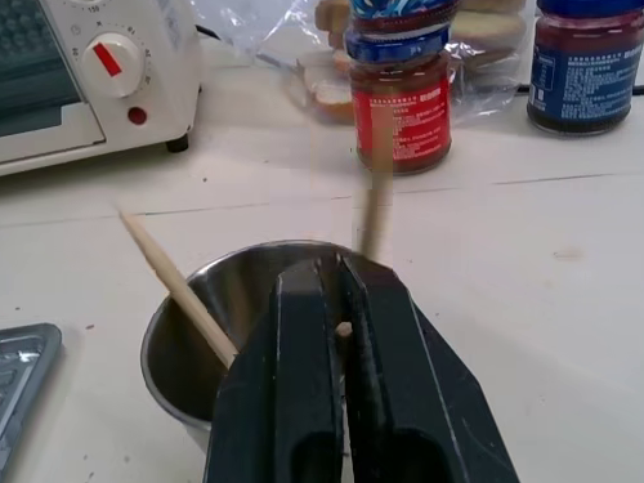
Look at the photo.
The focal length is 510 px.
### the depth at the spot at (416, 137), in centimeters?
31.5cm, roughly.

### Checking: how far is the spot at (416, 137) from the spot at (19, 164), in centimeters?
Just about 29.8cm.

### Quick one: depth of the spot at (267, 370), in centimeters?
Close to 6.7cm.

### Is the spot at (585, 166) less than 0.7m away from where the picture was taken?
yes

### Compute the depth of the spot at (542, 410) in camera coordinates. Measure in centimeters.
About 19.0cm from the camera.

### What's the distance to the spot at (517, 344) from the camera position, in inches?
Approximately 8.5in.

